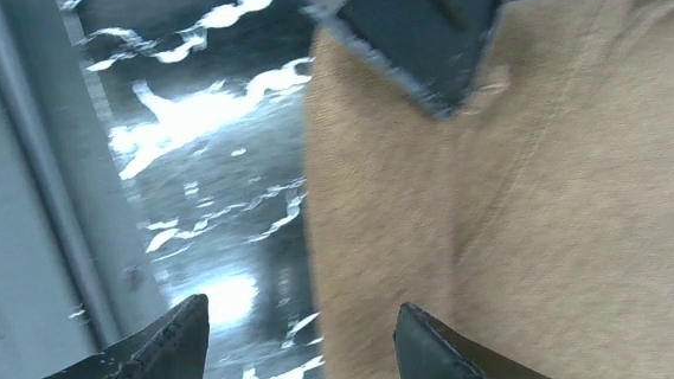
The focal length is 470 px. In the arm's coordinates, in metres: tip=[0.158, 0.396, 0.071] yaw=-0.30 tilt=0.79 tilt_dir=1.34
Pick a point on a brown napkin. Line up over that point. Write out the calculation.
Brown napkin: at (517, 217)
Spot straight below the gripper: (308, 285)
Error right in the image ≈ 0.090 m
Error up in the image ≈ 0.029 m
Image right, in the arm's axes = (cos(yaw), sin(yaw)) = (cos(-0.30), sin(-0.30)) = (0.955, -0.296)
Image up, in the arm's axes = (-sin(yaw), cos(yaw)) = (0.296, 0.955)
Move = error right * image right + error up * image up = 0.090 * (0.955, -0.296) + 0.029 * (0.296, 0.955) = (0.095, 0.001) m
Goal = tip + move = (0.158, 0.396) + (0.095, 0.001) = (0.253, 0.397) m
Length of the move = sqrt(0.095^2 + 0.001^2) = 0.095 m
Lined up already (within 0.02 m)? 0.095 >= 0.02, so no
